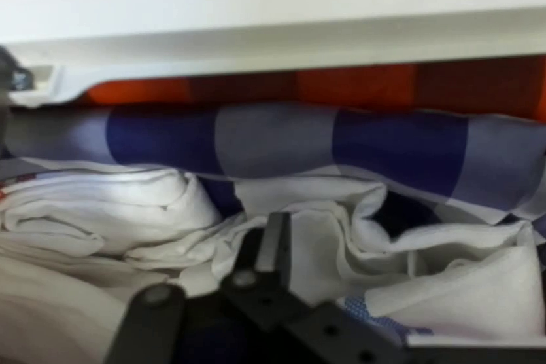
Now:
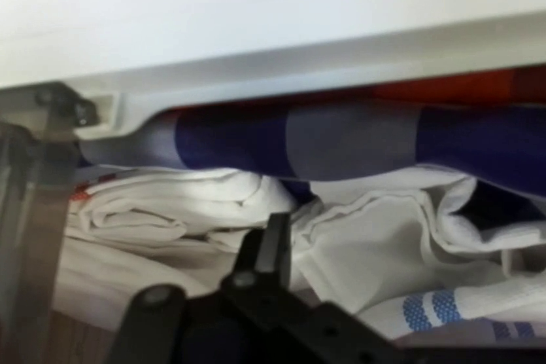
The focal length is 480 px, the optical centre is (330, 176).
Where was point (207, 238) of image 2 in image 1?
[124, 257]
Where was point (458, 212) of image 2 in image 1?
[370, 217]
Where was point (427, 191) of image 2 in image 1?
[343, 204]
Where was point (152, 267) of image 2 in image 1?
[66, 282]
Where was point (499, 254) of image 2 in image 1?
[405, 256]
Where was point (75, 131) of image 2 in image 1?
[11, 94]
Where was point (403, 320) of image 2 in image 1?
hidden
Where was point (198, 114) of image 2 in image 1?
[131, 109]
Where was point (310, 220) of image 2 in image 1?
[232, 228]
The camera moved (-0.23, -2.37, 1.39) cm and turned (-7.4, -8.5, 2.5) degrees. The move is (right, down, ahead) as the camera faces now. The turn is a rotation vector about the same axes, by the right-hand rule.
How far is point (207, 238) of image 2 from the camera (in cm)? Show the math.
Match in image 1: (124, 257)
Lens distortion: small
Corrected for the turn = (124, 257) rotated by (7.4, 8.5, -2.5) degrees = (208, 199)
Shift in y = 199 - 238 = -39 px
Pixels from centre = 199 - 176 = 23 px
Depth = (focal length * move down - pixels from centre * move ahead) / shift = (480 * (-2.37) - 23 * 1.39) / (-39) = (-1137.6 - 31.97) / (-39) = -1169.57 / (-39) = 30.0 cm
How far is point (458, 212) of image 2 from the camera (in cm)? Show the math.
Match in image 1: (370, 217)
Lens distortion: small
Corrected for the turn = (370, 217) rotated by (7.4, 8.5, -2.5) degrees = (443, 152)
Shift in y = 152 - 212 = -60 px
Pixels from centre = 152 - 176 = -24 px
Depth = (focal length * move down - pixels from centre * move ahead) / shift = (480 * (-2.37) - (-24) * 1.39) / (-60) = (-1137.6 - (-33.36)) / (-60) = -1104.24 / (-60) = 18.4 cm
